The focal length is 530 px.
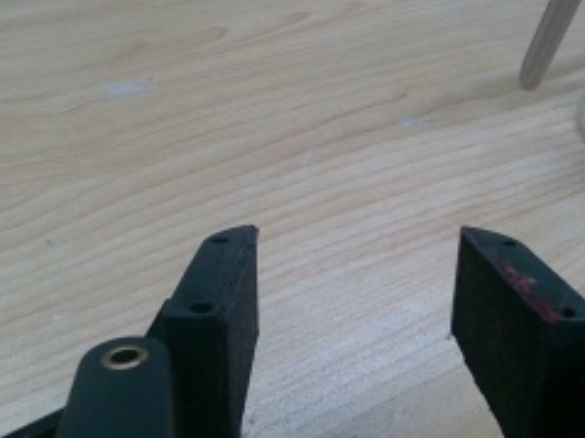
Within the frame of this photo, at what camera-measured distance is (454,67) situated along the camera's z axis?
0.261 metres

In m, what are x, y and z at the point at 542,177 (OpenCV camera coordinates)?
(0.095, -0.016, 0.200)

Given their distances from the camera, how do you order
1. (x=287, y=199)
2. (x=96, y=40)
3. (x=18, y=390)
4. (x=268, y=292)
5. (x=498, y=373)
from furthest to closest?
1. (x=96, y=40)
2. (x=287, y=199)
3. (x=268, y=292)
4. (x=18, y=390)
5. (x=498, y=373)

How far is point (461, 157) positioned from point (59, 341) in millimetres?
155

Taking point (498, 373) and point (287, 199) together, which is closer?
point (498, 373)

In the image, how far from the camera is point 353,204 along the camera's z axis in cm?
18.6

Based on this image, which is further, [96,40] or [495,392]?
[96,40]

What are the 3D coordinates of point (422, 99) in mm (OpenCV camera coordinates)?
(58, -53, 238)

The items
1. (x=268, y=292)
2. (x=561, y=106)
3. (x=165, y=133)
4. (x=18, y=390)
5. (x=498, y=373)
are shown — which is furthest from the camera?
(x=561, y=106)

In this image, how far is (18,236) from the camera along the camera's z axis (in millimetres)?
171

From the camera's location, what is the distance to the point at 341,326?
0.149 m

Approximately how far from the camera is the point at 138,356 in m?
0.068

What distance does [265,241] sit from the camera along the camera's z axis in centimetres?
17.2

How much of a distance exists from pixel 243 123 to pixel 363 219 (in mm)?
70

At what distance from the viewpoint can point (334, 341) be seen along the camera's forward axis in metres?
0.145

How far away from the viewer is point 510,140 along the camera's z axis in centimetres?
21.7

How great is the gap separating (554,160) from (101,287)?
17.4 centimetres

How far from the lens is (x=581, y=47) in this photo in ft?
0.926

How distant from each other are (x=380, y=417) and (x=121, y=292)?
82 mm

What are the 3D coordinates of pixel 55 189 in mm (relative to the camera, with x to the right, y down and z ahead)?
(-83, -10, 187)

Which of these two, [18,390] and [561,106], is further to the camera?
[561,106]

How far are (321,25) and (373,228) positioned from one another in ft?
0.503

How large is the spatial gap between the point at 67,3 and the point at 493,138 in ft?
0.773
